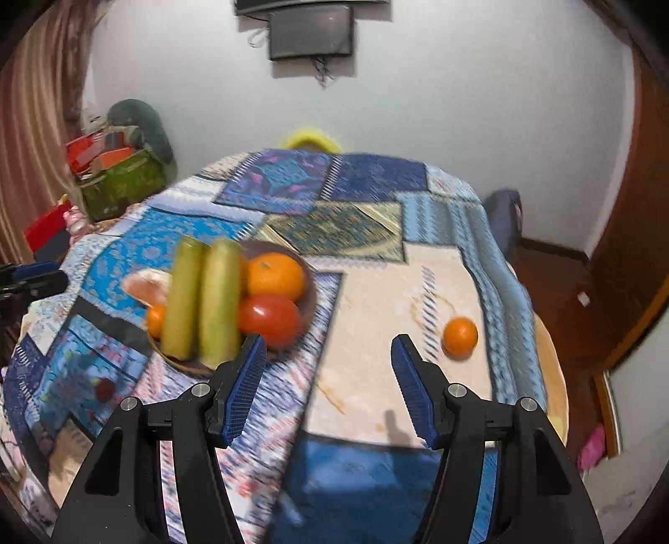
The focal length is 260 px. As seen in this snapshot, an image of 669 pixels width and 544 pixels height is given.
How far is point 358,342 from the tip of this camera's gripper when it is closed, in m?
0.118

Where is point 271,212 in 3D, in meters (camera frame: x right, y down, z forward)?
(-0.103, -0.120, 0.465)

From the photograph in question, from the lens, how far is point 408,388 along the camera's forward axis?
89 mm

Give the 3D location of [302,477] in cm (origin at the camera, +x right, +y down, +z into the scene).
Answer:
(-1.8, 14.9, 14.9)

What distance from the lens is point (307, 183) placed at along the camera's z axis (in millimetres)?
528

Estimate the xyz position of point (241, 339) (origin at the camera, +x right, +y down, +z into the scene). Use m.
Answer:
(-0.071, 0.051, 0.204)

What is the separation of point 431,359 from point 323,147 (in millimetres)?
1244

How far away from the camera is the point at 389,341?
0.788ft

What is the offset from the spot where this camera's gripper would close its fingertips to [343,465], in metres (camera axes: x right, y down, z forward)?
(0.012, 0.105, 0.028)

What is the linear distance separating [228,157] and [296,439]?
60.5 centimetres

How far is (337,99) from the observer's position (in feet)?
3.451

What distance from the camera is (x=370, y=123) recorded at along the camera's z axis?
1.112 metres

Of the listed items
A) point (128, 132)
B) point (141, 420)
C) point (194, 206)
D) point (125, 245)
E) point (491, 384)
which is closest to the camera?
point (141, 420)

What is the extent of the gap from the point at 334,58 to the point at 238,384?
1.356 m

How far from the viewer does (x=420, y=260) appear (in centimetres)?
33.7

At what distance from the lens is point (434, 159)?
1.172m

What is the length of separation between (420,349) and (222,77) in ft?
4.998

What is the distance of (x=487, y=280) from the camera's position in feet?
0.983

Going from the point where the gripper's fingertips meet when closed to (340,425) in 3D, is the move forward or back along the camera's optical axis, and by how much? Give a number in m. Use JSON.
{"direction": "forward", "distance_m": 0.053}

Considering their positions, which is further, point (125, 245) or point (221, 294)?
point (125, 245)

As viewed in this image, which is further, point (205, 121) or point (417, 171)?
point (205, 121)

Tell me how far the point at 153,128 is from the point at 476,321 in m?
1.735

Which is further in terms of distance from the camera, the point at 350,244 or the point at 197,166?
the point at 197,166

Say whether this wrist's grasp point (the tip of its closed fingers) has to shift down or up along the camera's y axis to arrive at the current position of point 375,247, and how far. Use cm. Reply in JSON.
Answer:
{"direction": "up", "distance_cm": 8.0}

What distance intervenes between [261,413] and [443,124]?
1.374 m

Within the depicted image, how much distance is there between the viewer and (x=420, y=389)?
0.077m

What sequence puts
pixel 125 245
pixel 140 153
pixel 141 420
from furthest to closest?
pixel 140 153 > pixel 125 245 > pixel 141 420
